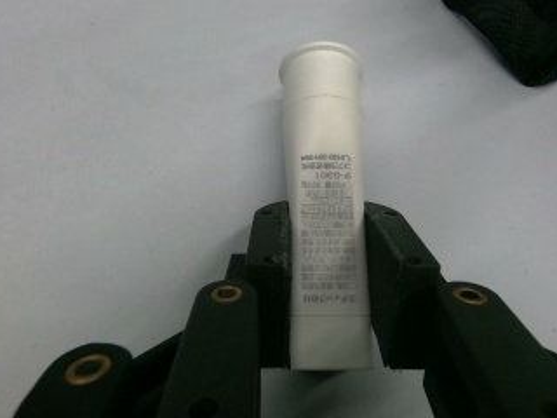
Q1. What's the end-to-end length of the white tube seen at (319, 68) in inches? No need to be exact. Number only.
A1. 3

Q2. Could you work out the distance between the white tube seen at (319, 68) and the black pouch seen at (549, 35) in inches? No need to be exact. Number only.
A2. 3

